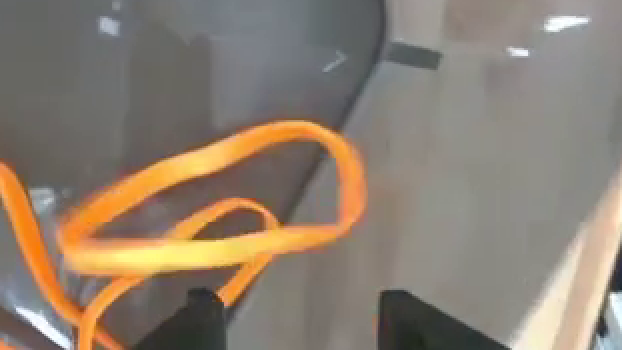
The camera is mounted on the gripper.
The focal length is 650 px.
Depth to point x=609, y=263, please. 25cm.
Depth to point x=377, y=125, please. 19cm.
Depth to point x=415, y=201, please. 21cm.
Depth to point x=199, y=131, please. 17cm.
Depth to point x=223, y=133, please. 17cm.
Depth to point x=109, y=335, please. 17cm.
